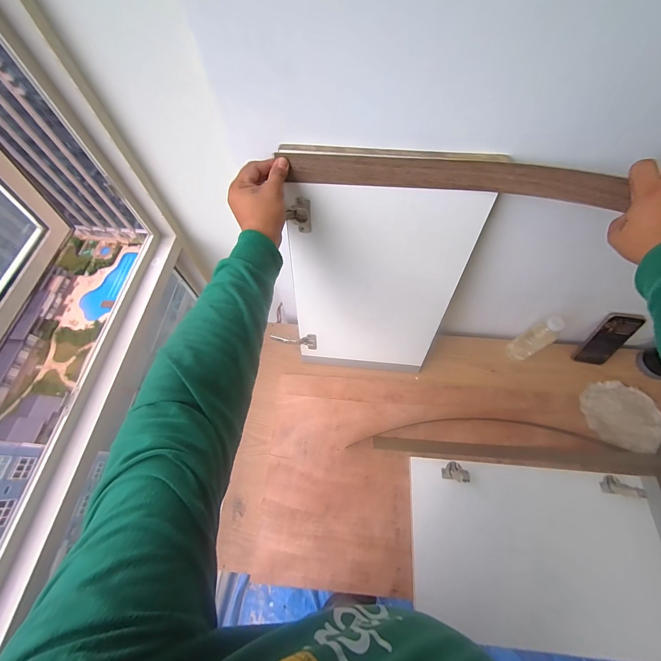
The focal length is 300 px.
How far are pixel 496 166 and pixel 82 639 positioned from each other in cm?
58.3

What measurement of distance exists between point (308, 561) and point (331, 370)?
1.386ft

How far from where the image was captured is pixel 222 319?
345mm

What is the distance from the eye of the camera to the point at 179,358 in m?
0.312

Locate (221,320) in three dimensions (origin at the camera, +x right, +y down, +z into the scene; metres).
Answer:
(-0.124, -0.011, 0.344)

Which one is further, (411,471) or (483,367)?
(483,367)

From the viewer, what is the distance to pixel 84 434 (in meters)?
0.491

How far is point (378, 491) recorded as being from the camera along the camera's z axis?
2.289 ft

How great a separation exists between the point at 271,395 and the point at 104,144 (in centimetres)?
60.1

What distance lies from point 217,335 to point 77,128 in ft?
1.379

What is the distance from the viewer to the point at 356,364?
0.828 metres

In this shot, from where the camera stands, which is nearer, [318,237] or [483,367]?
[318,237]

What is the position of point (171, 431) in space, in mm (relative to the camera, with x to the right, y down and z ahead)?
(-143, 91, 274)

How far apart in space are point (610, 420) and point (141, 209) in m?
1.149

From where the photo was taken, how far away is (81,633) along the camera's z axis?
0.160 metres

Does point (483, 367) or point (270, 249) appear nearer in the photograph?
point (270, 249)

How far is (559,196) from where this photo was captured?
0.417 m

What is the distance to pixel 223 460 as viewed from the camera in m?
0.300

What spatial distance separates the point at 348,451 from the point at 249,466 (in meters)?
0.239

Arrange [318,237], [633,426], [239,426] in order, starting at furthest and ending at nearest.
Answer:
1. [633,426]
2. [318,237]
3. [239,426]

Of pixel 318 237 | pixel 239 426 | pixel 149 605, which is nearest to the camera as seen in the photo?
pixel 149 605

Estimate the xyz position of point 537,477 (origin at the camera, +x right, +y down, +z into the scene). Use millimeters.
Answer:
(468, 333, 685)

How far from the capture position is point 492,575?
60.2 cm
